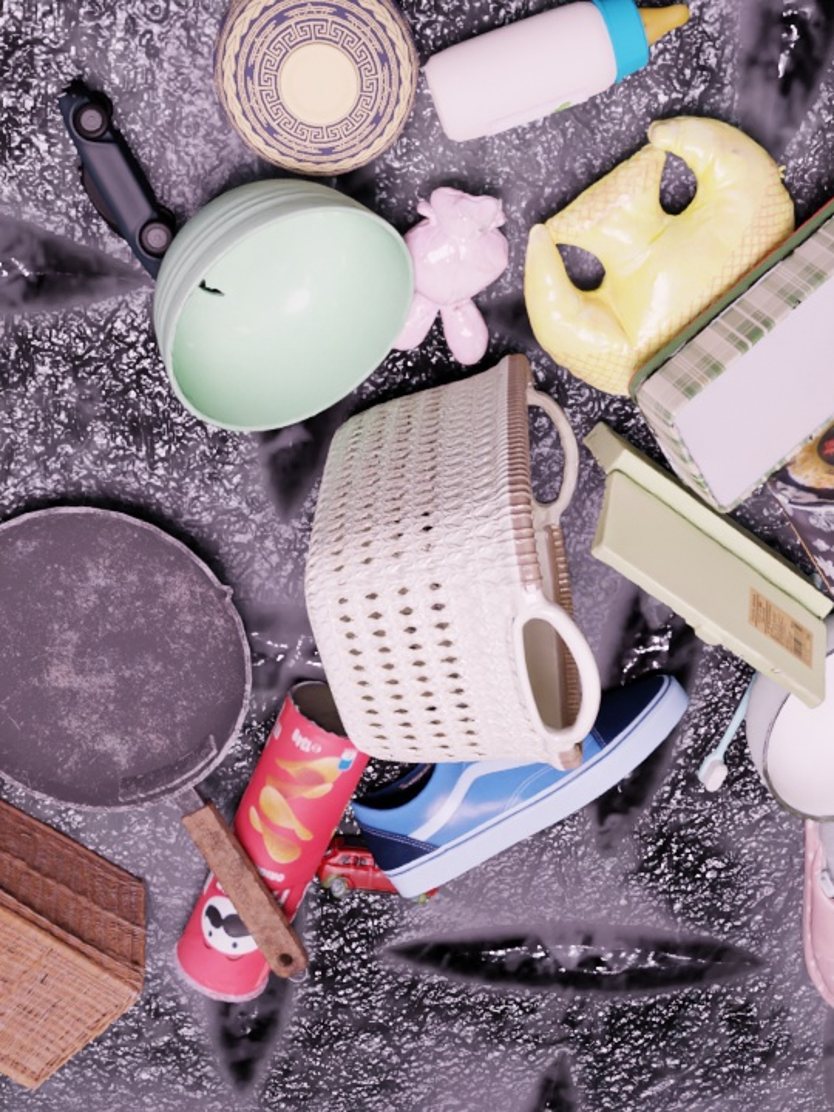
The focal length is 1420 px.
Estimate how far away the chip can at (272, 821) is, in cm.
97.5
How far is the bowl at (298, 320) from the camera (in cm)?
78.4
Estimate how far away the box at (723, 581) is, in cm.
87.7
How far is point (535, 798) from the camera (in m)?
0.916
